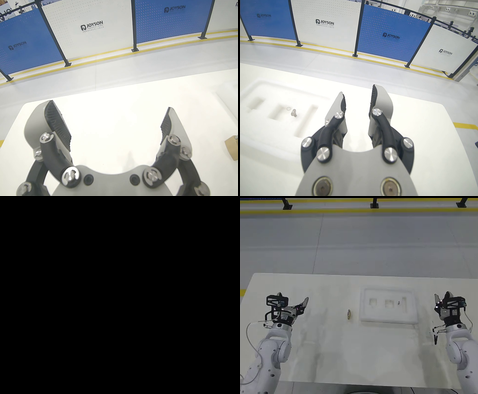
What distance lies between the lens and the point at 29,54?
216.3 cm

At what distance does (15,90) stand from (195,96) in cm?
291.0

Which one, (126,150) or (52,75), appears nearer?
(126,150)

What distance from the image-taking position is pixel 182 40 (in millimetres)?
2414

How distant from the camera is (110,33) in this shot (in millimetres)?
2142

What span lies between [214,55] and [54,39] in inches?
114.69

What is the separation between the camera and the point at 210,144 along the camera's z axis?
0.254 metres

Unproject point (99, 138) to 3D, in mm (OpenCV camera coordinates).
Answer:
(-54, 113, 297)

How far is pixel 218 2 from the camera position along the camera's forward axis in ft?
6.397

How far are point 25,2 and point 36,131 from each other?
2.939 meters

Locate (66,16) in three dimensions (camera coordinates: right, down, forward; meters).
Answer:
(-0.905, -1.428, 1.835)

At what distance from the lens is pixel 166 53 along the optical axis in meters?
2.149

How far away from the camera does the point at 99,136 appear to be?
30.2 cm

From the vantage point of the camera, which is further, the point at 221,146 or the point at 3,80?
the point at 3,80

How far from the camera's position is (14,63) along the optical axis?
2.248 metres

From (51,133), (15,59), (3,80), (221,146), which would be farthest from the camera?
(3,80)

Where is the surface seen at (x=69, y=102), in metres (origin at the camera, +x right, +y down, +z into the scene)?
(-0.191, 0.016, 0.410)

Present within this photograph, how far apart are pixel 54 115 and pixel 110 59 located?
2291 millimetres

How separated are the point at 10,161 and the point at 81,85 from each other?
163.2 cm

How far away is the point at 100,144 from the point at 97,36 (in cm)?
232.7

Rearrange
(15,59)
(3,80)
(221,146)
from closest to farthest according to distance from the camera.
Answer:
1. (221,146)
2. (15,59)
3. (3,80)

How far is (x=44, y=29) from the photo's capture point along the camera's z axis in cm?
190.6
